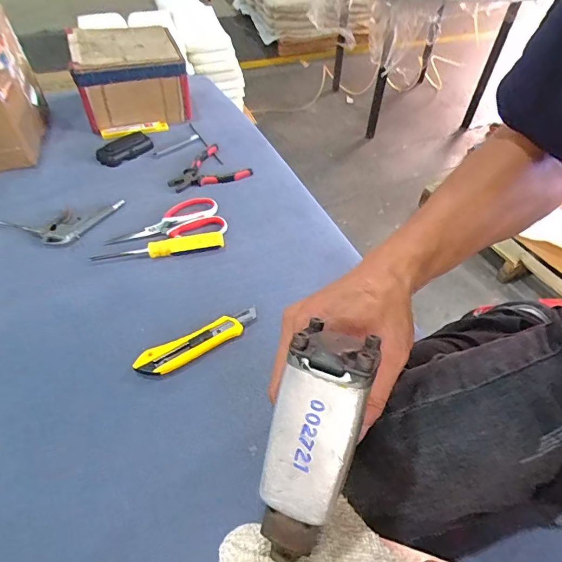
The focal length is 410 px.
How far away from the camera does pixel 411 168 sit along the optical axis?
6.996 feet

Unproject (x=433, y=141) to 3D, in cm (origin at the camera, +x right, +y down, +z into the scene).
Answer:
(90.3, -82.6, 240.2)

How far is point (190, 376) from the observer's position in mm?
499

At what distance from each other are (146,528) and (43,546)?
100mm

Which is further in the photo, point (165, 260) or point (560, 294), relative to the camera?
point (560, 294)

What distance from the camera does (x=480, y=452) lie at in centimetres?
33.6

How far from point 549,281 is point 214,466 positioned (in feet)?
5.066

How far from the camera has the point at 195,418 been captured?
46.5 cm

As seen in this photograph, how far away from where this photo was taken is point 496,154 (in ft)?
1.079

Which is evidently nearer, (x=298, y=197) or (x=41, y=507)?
(x=41, y=507)

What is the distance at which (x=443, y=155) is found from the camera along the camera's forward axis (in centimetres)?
223.7

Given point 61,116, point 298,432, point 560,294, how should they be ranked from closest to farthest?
point 298,432
point 61,116
point 560,294

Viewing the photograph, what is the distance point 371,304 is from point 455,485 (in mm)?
191

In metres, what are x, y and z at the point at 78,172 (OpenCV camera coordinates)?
(-0.377, -0.202, 0.754)

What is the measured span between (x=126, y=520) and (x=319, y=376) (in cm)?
32.8

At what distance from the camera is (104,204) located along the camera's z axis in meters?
0.706

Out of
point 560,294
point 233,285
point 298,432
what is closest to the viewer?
point 298,432

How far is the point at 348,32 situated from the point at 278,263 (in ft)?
6.678

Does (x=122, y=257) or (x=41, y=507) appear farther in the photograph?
(x=122, y=257)

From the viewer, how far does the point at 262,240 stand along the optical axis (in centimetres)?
68.0

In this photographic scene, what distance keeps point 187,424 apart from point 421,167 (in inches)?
78.89

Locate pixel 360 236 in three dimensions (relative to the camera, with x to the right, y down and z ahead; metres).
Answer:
(0.353, -0.199, 1.806)

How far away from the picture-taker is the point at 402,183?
2.034 meters
